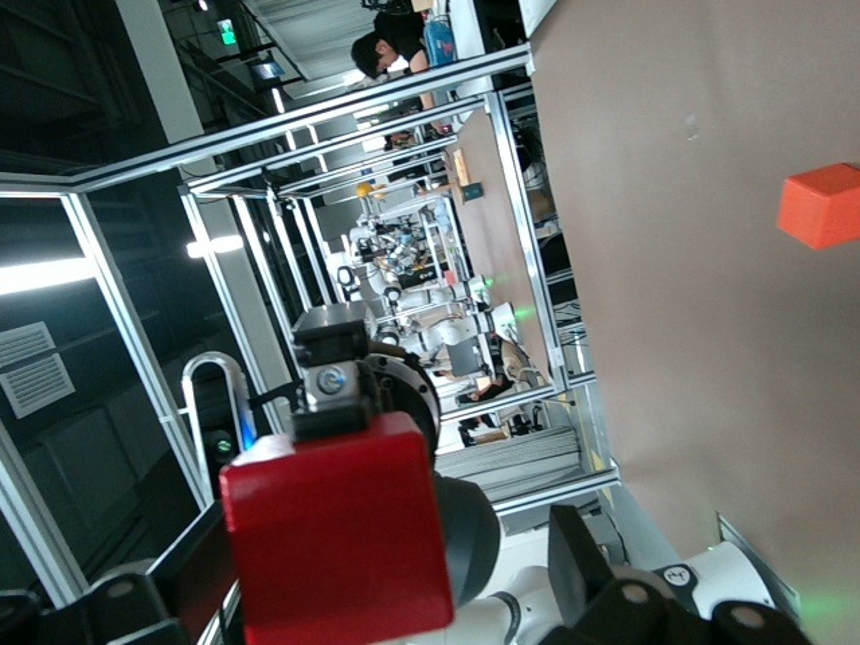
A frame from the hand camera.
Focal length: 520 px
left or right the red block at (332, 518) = Left
